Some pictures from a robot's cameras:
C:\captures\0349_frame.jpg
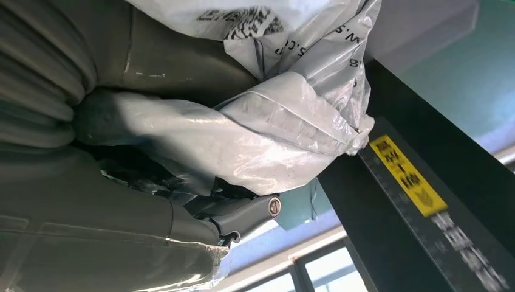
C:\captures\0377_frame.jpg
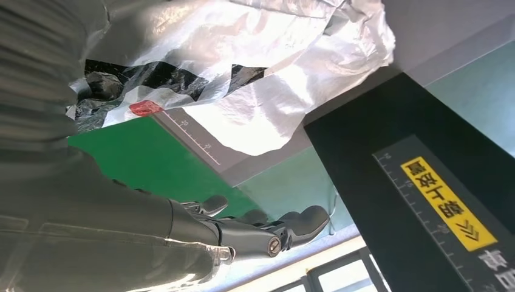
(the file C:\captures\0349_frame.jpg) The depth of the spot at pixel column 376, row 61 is 346 millimetres.
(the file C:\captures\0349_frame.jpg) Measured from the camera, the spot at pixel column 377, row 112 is 311 millimetres away.
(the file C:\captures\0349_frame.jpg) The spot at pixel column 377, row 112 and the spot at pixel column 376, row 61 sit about 79 millimetres from each other.
